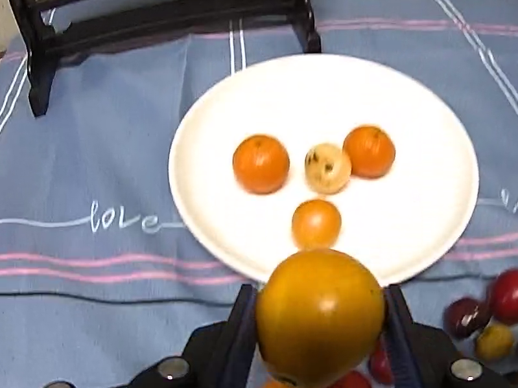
[request] Suppose the yellow-orange fruit seen at x=319, y=316 were placed in the pale spotted fruit seen at x=329, y=168's spot. Would it appear larger in the camera image than it does now?
[reply] No.
[request] Was the camera aimed too far right to have the white plate seen at x=423, y=144 centred?
[reply] No.
